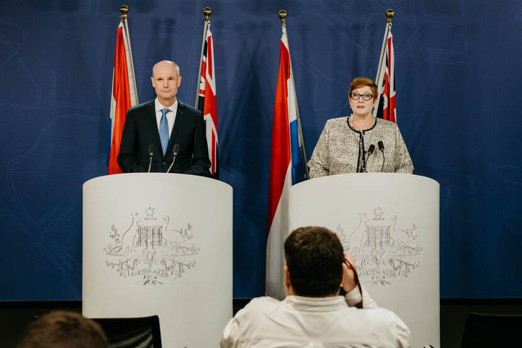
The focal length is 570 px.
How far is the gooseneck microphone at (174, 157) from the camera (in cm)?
344.8
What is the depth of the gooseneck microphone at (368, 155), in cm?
352.7
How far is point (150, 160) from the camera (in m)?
3.295
